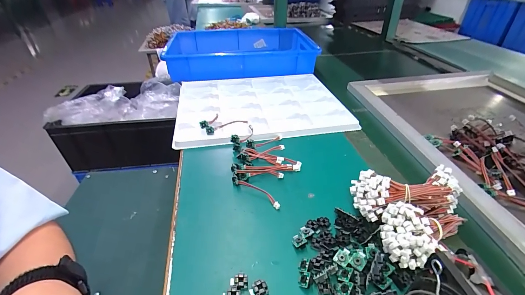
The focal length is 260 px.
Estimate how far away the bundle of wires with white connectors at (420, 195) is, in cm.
33.7
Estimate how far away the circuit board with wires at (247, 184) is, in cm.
37.4
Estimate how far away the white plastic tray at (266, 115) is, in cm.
59.2
